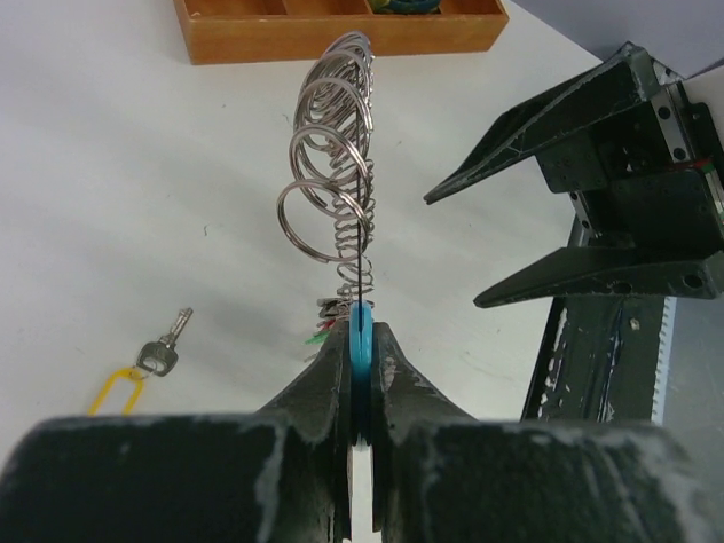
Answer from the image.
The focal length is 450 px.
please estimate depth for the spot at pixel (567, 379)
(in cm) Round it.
Roughly 40 cm.
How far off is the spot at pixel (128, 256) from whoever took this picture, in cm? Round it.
Roughly 33 cm.
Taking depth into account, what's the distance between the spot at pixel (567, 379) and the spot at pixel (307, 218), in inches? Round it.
Roughly 11 in.
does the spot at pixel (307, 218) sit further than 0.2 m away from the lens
Yes.
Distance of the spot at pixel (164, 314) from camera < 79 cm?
Yes.
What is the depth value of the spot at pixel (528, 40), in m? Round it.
Roughly 0.57 m.
